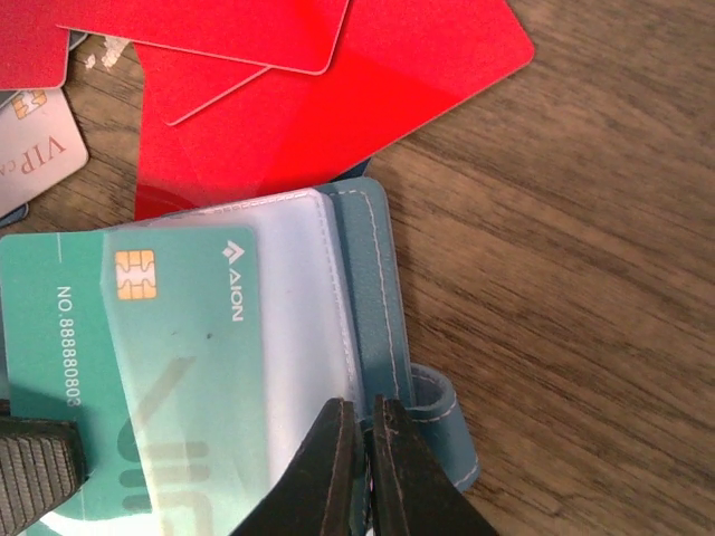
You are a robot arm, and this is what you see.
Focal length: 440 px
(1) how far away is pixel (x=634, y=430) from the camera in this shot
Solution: 0.092 m
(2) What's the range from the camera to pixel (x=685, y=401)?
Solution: 0.091 m
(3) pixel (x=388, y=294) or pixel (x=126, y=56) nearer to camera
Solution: Pixel (x=388, y=294)
